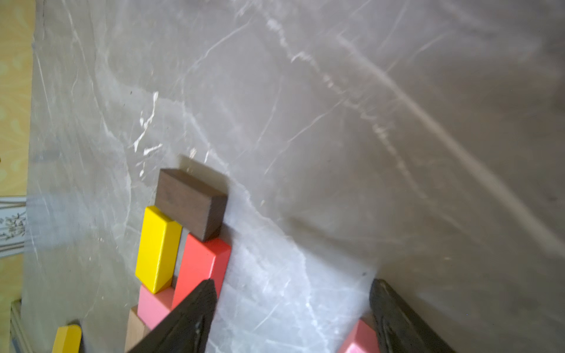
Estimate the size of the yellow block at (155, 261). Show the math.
Actual span ~ 6.2 cm
Opposite edges: (150, 291), (164, 214)
Span in pixels = sqrt((164 - 150)**2 + (291 - 214)**2) = 78 px
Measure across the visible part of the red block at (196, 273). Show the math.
Actual span ~ 3.2 cm
Opposite edges: (179, 269), (223, 279)
Span in pixels = sqrt((223 - 179)**2 + (279 - 269)**2) = 45 px
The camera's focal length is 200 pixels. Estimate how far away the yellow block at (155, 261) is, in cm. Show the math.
Distance from the camera = focal length * actual span / span in pixels = 200 * 6.2 / 78 = 15.9 cm
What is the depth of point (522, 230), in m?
0.075
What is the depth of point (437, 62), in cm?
8.6
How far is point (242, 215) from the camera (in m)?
0.132
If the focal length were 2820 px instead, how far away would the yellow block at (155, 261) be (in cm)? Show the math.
Distance from the camera = focal length * actual span / span in pixels = 2820 * 6.2 / 78 = 224.2 cm
